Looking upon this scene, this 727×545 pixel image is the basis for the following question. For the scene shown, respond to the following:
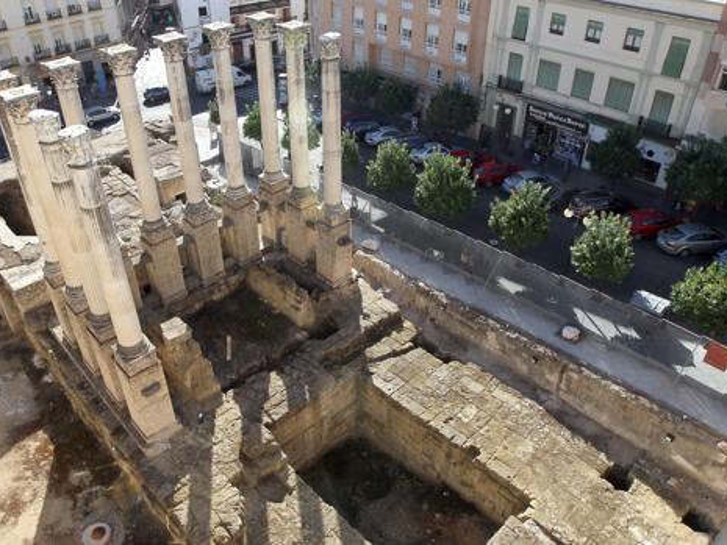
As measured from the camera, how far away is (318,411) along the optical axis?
1977 cm

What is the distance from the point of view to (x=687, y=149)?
108 feet

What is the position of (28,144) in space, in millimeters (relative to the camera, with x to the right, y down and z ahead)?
(-8345, -3198, 15990)

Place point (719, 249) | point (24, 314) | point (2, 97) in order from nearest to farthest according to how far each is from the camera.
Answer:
1. point (2, 97)
2. point (24, 314)
3. point (719, 249)

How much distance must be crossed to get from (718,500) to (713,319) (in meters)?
7.15

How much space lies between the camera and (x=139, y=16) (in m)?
57.4

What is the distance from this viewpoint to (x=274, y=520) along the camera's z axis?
16.5 metres

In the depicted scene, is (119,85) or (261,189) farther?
(261,189)

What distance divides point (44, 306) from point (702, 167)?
28.5 m

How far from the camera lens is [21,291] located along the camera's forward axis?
21129mm

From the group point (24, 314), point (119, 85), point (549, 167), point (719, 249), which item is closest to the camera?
point (119, 85)

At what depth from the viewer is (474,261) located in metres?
27.7

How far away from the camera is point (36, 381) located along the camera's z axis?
2166cm

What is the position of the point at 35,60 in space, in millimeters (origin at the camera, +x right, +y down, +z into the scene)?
(-23952, -15514, 46788)

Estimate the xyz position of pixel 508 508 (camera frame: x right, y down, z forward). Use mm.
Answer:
(3958, 6451, 18176)

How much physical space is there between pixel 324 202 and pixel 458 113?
1938 cm

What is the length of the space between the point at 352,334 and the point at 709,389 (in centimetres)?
1213

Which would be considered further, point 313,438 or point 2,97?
point 313,438

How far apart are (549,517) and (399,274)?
10.9m

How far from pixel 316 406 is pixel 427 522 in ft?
15.0

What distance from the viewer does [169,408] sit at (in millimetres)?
17631

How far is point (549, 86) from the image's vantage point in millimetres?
37543
